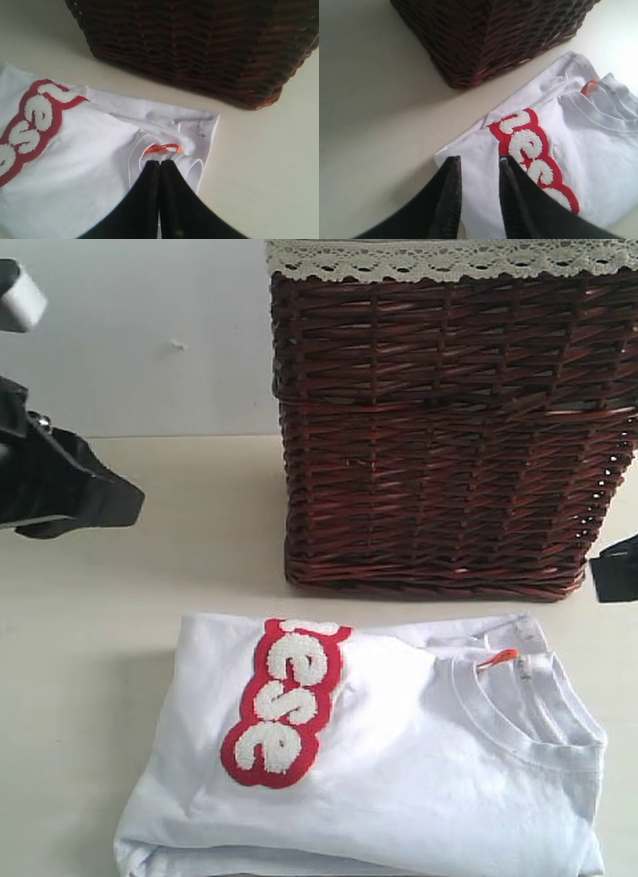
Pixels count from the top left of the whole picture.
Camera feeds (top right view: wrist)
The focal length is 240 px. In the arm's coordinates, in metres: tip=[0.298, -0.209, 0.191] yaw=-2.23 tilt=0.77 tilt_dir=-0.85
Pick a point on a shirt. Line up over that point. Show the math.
Shirt: pixel (598, 145)
Where the gripper would land: (447, 197)
Gap right in the picture ≈ 0.212 m
Gap up in the picture ≈ 0.073 m
Picture right, in the arm's axes = (cos(yaw), sin(yaw)) = (cos(-2.23), sin(-2.23)) = (-0.612, -0.790)
Picture up, in the arm's axes = (-sin(yaw), cos(yaw)) = (0.790, -0.612)
Move = gap right × picture right + gap up × picture up = 0.212 × (-0.612, -0.790) + 0.073 × (0.790, -0.612) = (-0.072, -0.212) m
Goal = tip + move = (0.298, -0.209) + (-0.072, -0.212) = (0.226, -0.421) m
Length of the move = √((-0.072)² + (-0.212)²) = 0.224 m
Lined up to begin with (within 0.02 m)? 0.224 ≥ 0.02, so no
